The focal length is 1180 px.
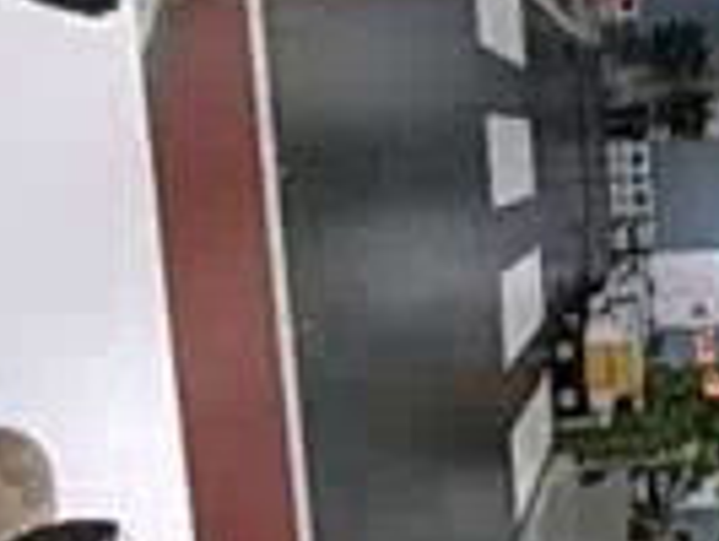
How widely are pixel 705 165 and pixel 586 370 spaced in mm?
2326

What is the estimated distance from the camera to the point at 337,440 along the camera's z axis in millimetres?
3692

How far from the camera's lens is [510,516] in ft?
22.372

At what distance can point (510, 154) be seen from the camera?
303.95 inches

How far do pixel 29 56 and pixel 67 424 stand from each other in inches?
6.33

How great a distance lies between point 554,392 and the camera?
894.4 centimetres

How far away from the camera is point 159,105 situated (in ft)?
8.557

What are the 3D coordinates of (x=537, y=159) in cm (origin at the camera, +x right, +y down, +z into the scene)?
(138.7, -85.3, 891.7)

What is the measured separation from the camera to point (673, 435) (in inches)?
347.31

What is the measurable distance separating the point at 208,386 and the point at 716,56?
324.27 inches

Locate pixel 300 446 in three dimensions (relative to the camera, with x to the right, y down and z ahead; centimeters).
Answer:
(-15.1, 49.0, 334.8)

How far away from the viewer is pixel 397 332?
176.19 inches

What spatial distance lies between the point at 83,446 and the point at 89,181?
0.122 m

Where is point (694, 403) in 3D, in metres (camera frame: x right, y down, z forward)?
(2.664, 1.054, 9.018)

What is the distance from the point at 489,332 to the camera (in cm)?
653.3

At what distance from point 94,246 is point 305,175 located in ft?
9.754

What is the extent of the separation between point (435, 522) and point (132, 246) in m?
4.492

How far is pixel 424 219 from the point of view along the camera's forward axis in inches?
200.32
